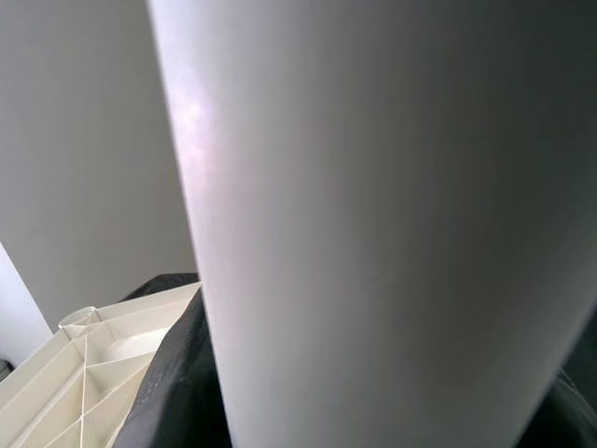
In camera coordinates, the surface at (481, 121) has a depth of 4.0 centimeters.
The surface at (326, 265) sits 4.7 centimeters from the camera.
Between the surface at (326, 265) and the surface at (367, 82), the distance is 2.2 centimeters.
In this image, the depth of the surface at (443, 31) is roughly 3.7 centimeters.
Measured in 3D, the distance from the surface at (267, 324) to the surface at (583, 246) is 4.2 centimeters.
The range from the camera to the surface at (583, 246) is 4.7 centimeters.
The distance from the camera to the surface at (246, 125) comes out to 4.4 centimeters.
